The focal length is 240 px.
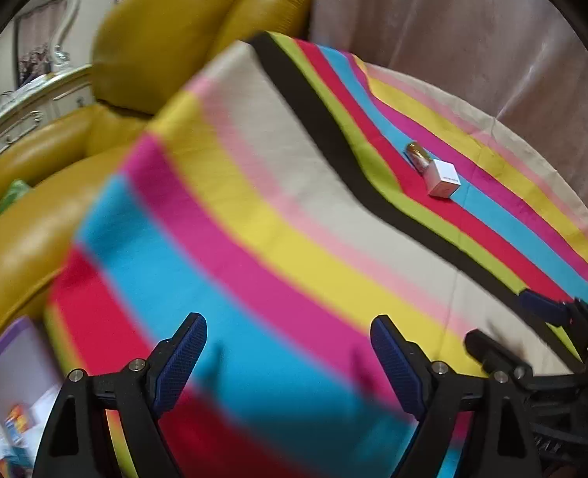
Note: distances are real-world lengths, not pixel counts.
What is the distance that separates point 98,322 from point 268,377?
13.5 cm

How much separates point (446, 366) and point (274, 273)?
0.142 meters

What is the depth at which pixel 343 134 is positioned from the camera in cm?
26.1

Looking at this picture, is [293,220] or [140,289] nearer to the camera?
[140,289]

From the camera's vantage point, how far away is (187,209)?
7.52 inches

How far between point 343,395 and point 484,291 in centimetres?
20.5

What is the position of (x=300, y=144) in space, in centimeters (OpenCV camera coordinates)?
(0.7, -9.9, 23.8)

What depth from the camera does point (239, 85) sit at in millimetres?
193

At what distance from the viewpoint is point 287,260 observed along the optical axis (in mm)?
199

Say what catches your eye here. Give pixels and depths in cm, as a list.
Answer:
- small white box [443,177]: 29.0 cm
- striped cloth [252,214]: 21.5 cm
- gold-brown cylinder [419,155]: 32.2 cm

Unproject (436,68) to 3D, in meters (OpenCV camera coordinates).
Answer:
(0.268, -0.322, 0.308)

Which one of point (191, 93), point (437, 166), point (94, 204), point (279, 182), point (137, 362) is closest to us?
point (137, 362)

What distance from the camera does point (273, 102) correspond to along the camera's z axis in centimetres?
21.8

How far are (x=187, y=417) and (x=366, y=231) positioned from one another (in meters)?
0.224

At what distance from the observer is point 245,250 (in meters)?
0.197

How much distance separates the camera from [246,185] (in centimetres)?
21.5

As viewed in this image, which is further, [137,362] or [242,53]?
[242,53]

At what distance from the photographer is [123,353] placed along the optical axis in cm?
12.2
